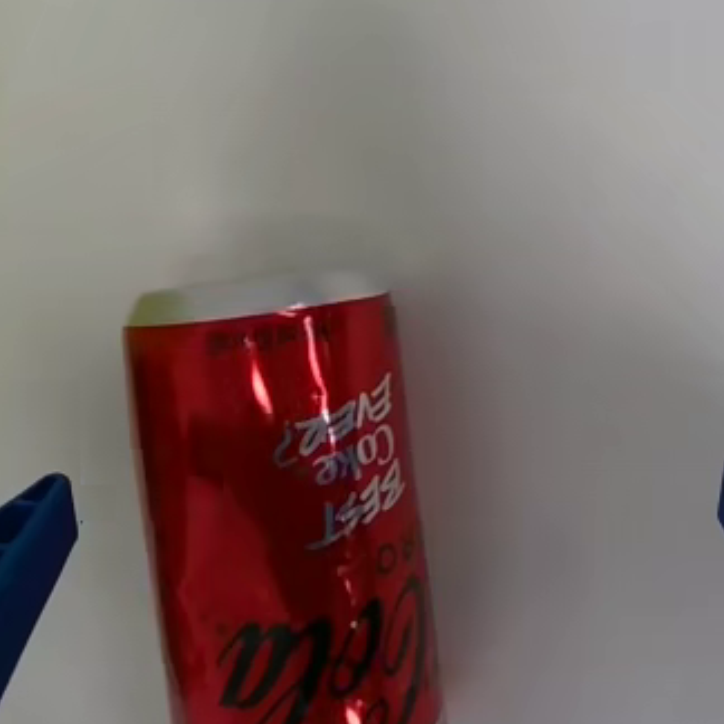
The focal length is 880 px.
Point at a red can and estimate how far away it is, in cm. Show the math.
Position in the image: (293, 582)
Edges: (159, 600), (425, 566)
Size in the image = √((425 - 159)² + (600 - 566)²) = 268 px
True size ≈ 4.8 cm
Distance from the camera = focal length · true size / size in the image = 880 · 4.8 / 268 = 15.8 cm
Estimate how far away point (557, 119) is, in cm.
18.2
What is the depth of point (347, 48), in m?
0.195
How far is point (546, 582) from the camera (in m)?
0.184
